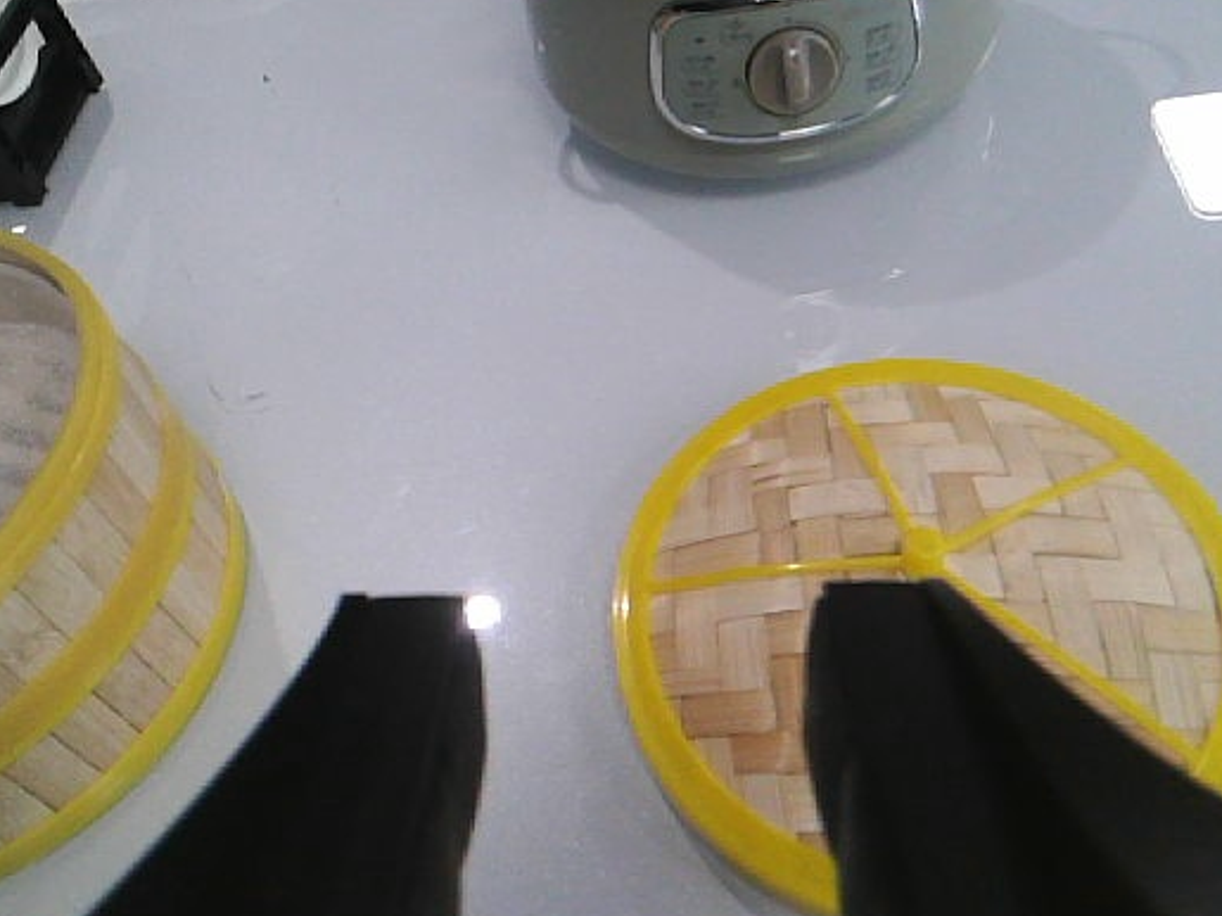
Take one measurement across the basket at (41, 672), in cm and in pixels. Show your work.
Actual size ≈ 20.6 cm
Edges: (55, 259), (55, 845)
Apparent size = 845 − 259 = 586 px
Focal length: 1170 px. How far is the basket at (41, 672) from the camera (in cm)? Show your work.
Distance from the camera = focal length × actual size ÷ apparent size = 1170 × 20.6 ÷ 586 = 41.1 cm
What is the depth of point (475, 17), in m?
0.727
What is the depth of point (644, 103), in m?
0.540
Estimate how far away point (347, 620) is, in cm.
10.3
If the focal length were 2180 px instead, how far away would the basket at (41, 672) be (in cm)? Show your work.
Distance from the camera = focal length × actual size ÷ apparent size = 2180 × 20.6 ÷ 586 = 76.6 cm
